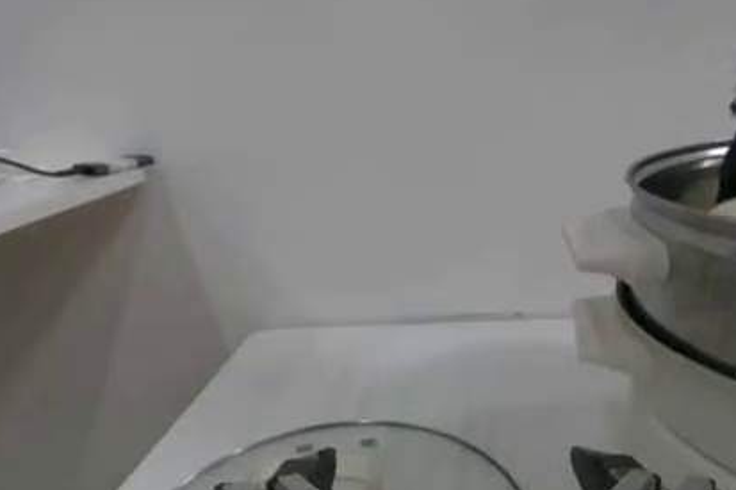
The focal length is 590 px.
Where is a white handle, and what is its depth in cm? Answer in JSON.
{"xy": [615, 248], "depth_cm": 30.2}
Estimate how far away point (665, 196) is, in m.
0.38
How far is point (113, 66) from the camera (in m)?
0.64
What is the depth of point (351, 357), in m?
0.64
